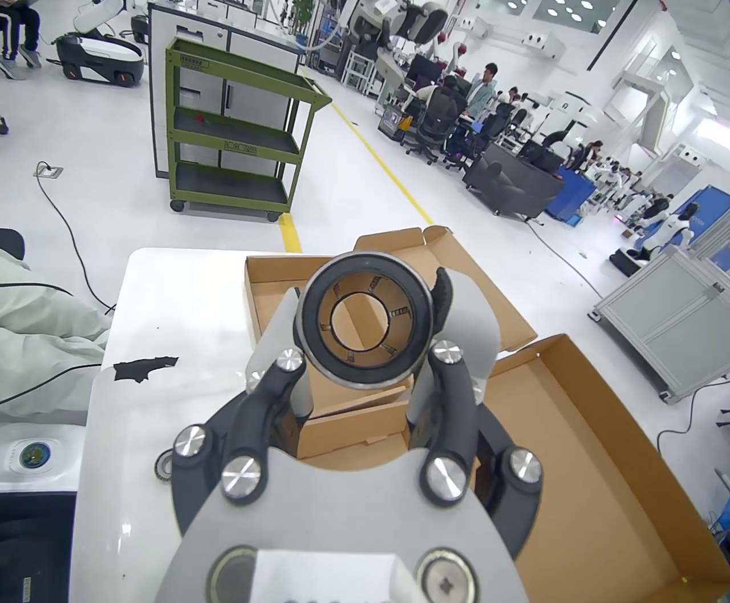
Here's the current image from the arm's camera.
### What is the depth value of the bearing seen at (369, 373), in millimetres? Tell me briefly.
Seen from the camera, the bearing seen at (369, 373) lies at a depth of 98 mm.

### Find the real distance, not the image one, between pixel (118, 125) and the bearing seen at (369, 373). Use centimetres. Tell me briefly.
The segment joining pixel (118, 125) and the bearing seen at (369, 373) has a length of 271.2 cm.

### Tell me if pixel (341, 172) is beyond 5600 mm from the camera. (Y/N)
N.

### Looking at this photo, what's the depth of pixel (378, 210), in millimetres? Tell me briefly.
Measured from the camera, pixel (378, 210) is 2205 mm away.

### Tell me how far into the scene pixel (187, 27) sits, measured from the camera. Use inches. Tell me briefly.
Pixel (187, 27) sits 44.8 in from the camera.

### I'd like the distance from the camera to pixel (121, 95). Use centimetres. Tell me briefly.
Pixel (121, 95) has a depth from the camera of 213.4 cm.

